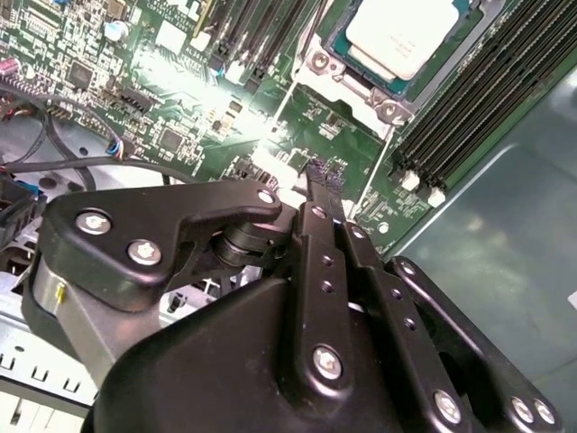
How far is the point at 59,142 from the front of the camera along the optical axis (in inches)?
8.43

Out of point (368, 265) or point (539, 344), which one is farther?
point (539, 344)

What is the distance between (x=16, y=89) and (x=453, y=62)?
23.8 centimetres

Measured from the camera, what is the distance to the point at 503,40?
179 millimetres

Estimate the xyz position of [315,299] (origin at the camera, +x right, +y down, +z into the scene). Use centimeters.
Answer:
(0.6, 1.8, 7.6)

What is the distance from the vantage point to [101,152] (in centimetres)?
23.7

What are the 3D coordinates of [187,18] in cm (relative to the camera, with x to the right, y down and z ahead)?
(-5.0, -10.0, 18.1)

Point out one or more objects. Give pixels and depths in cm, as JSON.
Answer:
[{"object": "cpu", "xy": [399, 31], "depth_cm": 17.3}]

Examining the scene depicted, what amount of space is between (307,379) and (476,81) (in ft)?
0.63

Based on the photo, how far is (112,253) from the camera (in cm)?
6.6

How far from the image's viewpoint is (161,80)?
7.77 inches

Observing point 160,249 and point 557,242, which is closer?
point 160,249

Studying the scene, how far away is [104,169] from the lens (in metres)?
0.24

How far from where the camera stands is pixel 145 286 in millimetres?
66

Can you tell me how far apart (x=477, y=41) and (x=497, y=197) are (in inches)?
3.38

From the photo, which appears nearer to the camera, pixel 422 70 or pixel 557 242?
pixel 422 70

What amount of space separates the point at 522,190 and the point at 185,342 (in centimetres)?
20.3

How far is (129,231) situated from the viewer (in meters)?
0.07
